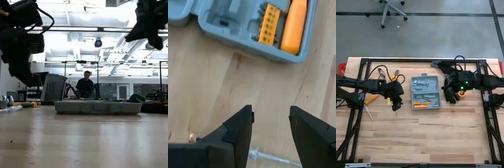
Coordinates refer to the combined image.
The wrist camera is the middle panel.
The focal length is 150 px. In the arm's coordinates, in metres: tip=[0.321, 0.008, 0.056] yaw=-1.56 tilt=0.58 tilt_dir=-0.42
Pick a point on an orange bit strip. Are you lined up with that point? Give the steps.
Orange bit strip: at (267, 23)
Where the gripper would land: (251, 112)
Offset right in the image ≈ 0.013 m
Offset up in the image ≈ 0.096 m
Image right, in the arm's axes = (cos(yaw), sin(yaw)) = (cos(-1.56), sin(-1.56)) = (0.011, -1.000)
Image up, in the arm's axes = (-sin(yaw), cos(yaw)) = (1.000, 0.011)
Move = offset right × image right + offset up × image up = 0.013 × (0.011, -1.000) + 0.096 × (1.000, 0.011) = (0.096, -0.012) m
Target = tip + move = (0.321, 0.008) + (0.096, -0.012) = (0.417, -0.004) m
Distance to move = √(0.096² + (-0.012)²) = 0.097 m
Lined up (within 0.02 m)? 0.097 ≥ 0.02, so no
